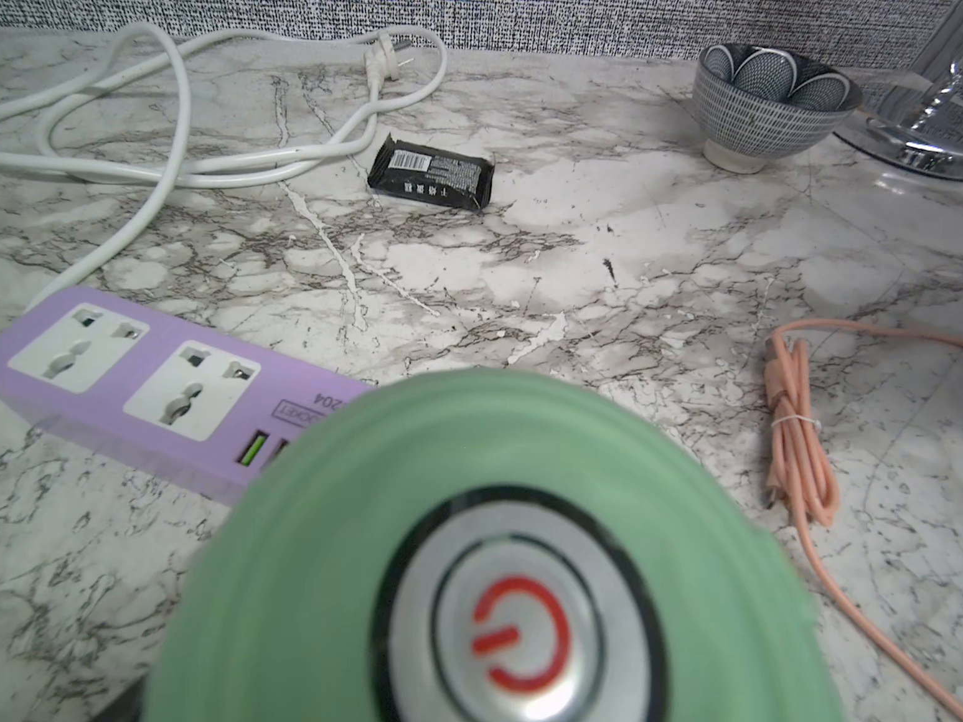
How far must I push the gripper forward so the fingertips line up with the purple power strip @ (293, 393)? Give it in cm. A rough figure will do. 7 centimeters
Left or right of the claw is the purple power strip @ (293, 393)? left
